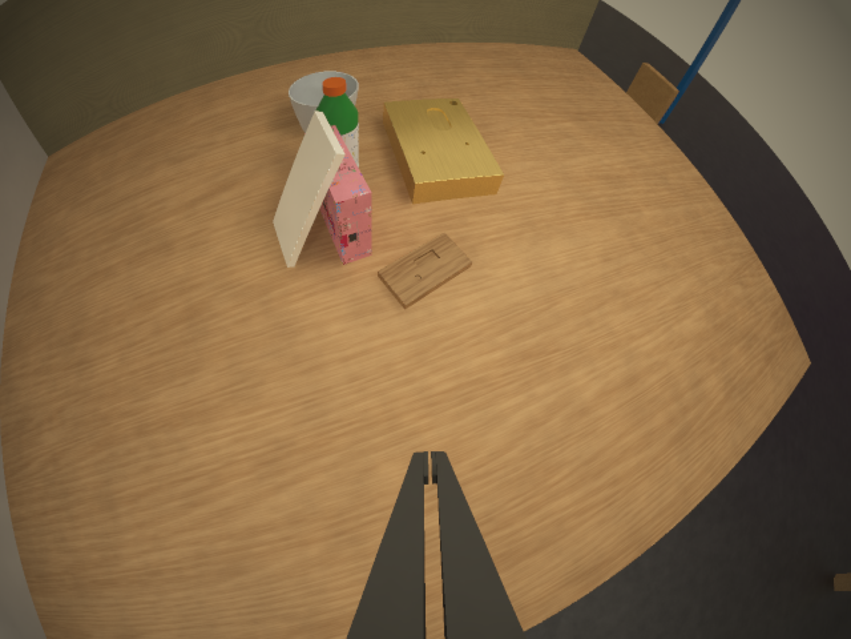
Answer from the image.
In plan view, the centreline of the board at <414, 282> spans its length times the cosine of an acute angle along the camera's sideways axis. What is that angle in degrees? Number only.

39

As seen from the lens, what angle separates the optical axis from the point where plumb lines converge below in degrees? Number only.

25

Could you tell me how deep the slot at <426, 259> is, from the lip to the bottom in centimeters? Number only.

0.5

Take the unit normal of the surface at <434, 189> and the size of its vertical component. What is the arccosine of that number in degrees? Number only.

90

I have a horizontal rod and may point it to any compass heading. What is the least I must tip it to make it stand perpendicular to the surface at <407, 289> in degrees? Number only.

90

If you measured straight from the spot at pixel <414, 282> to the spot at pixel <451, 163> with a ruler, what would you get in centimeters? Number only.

20.0

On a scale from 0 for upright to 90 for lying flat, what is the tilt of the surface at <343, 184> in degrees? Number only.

90

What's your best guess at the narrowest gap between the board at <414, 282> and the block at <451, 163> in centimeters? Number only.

6.7

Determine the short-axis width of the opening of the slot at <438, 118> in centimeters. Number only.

3.2

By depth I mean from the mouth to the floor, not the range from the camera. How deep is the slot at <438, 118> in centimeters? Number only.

0.5

